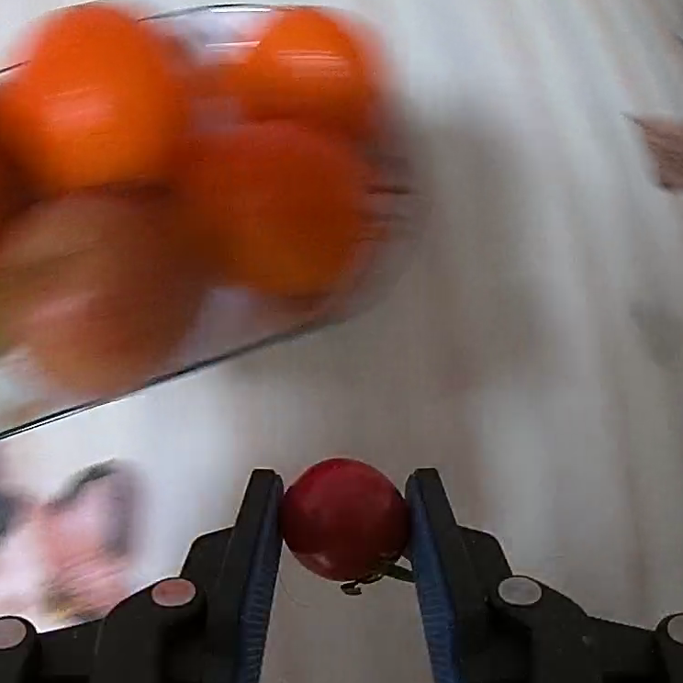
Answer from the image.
With x increasing rightward in the image, would sorting the list [the small red tomato near (x=343, y=520), the brown fruit near (x=94, y=288)] by ascending x leave it unchanged? No.
Starting at the small red tomato near (x=343, y=520) and applying the offset to the brown fruit near (x=94, y=288) twice, on which side of the brown fruit near (x=94, y=288) do you land, right or left? Left.
Which one would leave less free room on a small plate if set down on it, the small red tomato near (x=343, y=520) or the brown fruit near (x=94, y=288)? The brown fruit.
